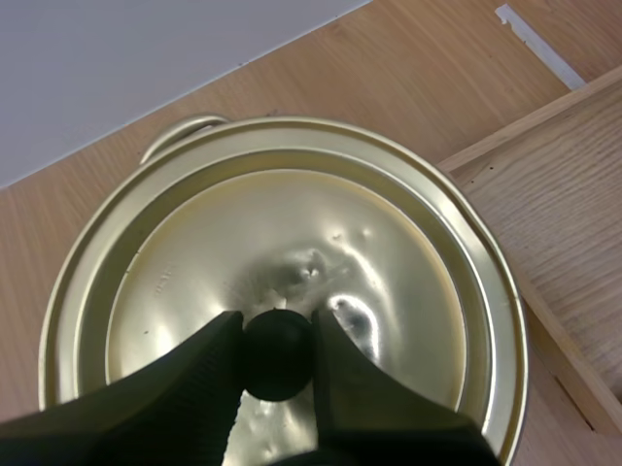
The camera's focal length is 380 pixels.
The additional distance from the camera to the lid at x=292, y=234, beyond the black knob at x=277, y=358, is 31 mm.
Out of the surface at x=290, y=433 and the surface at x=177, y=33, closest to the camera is the surface at x=290, y=433.
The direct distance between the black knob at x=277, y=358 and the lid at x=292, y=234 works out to 49 mm.
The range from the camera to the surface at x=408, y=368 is 139 mm.
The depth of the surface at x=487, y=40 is 271 mm.
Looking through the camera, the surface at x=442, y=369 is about 140 mm away.
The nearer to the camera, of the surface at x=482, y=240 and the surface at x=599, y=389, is the surface at x=482, y=240.
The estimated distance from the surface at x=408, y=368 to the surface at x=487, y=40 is 248 mm.
